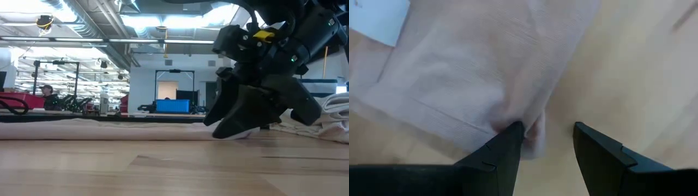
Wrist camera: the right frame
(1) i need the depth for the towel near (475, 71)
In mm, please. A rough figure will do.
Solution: 104 mm
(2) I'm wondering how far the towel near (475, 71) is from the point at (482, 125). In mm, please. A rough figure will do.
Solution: 33 mm
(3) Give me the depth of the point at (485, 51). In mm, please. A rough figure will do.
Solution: 101 mm
